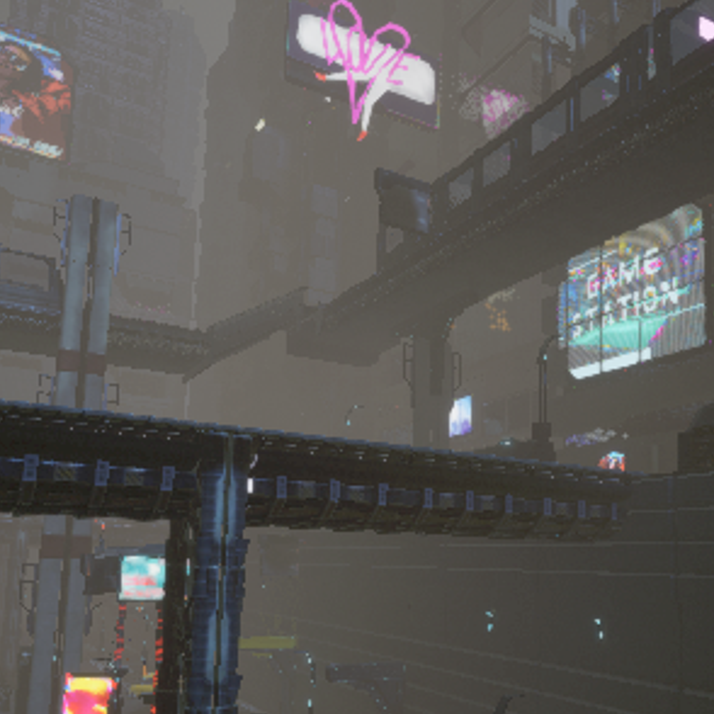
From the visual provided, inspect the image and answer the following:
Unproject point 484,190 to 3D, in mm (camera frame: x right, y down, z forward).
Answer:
(5632, -6910, 34415)

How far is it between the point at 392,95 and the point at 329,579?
4289 centimetres

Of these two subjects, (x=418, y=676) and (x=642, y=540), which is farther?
(x=418, y=676)

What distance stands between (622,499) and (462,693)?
11.3m

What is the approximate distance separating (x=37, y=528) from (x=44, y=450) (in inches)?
1978

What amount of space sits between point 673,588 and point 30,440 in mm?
17070

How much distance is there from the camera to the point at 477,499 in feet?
67.2

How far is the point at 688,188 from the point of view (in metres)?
28.9

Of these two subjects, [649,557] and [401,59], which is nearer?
[649,557]

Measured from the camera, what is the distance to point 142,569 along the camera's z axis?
24130 millimetres

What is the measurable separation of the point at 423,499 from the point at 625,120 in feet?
50.3

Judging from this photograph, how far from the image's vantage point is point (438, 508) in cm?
2018

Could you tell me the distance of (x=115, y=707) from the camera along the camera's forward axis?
88.2ft

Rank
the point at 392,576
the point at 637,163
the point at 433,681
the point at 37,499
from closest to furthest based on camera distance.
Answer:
the point at 37,499
the point at 637,163
the point at 433,681
the point at 392,576

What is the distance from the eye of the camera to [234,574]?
17105mm

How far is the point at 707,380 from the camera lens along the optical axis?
33887mm

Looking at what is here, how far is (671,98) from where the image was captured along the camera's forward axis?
25.2m

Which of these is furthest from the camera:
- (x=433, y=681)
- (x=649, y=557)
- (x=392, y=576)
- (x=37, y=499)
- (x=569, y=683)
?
(x=392, y=576)

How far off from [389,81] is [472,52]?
7.04m

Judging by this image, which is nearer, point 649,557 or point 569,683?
point 649,557

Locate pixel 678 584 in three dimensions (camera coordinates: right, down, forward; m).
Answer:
(9.16, 6.49, 20.78)

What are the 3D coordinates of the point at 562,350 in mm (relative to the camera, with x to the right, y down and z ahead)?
(11583, -102, 43088)

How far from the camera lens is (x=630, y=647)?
2212 centimetres
